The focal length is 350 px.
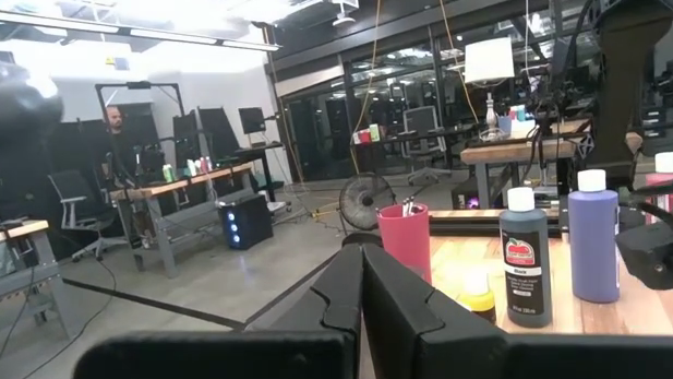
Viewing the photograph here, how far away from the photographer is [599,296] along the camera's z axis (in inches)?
17.08

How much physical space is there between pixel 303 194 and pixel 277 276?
2522 millimetres

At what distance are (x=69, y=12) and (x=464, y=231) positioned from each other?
4.928 m

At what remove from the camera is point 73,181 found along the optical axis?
419.9 centimetres

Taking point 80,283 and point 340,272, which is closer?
point 340,272

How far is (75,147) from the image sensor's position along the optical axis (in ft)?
13.760

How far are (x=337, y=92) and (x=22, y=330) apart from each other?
430.8 centimetres

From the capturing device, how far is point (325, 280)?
0.255ft

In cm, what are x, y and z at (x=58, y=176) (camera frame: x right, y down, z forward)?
(-327.1, -15.3, 408.6)

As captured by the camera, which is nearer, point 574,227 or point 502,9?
point 574,227

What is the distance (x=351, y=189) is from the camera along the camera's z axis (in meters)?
3.335

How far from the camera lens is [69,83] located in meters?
4.086

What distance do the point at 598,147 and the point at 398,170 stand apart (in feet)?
13.383

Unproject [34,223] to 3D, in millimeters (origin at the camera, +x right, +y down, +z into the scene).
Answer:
(-1945, 218, 2231)

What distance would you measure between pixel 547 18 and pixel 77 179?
5.659m

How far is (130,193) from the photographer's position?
3242mm

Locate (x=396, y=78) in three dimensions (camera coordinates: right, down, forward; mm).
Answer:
(806, -1496, 4773)

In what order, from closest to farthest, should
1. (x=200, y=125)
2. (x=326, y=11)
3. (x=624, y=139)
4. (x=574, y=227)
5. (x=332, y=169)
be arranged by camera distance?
(x=574, y=227)
(x=624, y=139)
(x=200, y=125)
(x=326, y=11)
(x=332, y=169)

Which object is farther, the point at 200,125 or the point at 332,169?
the point at 332,169

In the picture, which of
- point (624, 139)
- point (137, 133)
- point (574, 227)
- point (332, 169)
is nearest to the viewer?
point (574, 227)

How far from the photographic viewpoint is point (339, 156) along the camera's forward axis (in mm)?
5376

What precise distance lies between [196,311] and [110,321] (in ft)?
2.255

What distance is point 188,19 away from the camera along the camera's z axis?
4.393m
